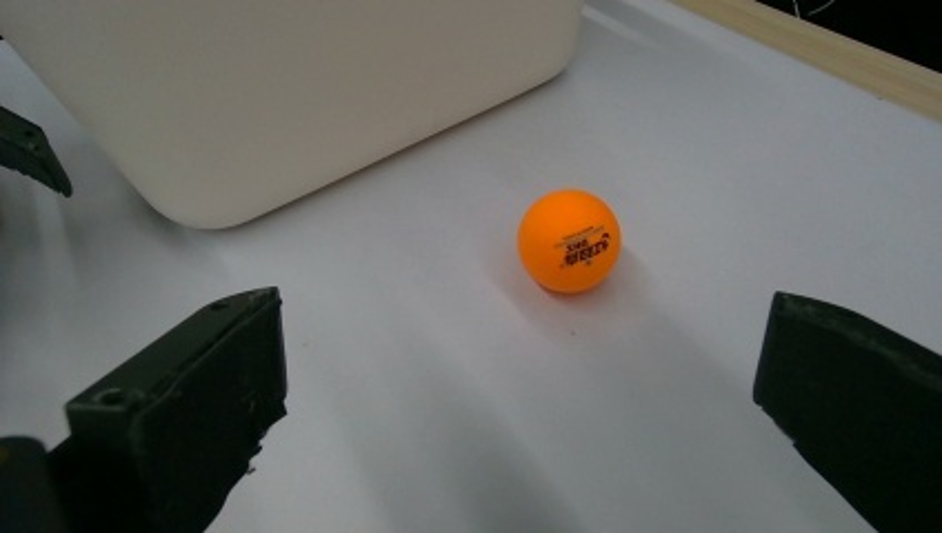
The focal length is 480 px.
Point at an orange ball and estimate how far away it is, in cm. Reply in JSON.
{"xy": [569, 232], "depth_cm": 17.4}
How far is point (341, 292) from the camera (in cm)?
20.6
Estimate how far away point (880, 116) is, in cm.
26.2
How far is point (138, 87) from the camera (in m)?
0.16
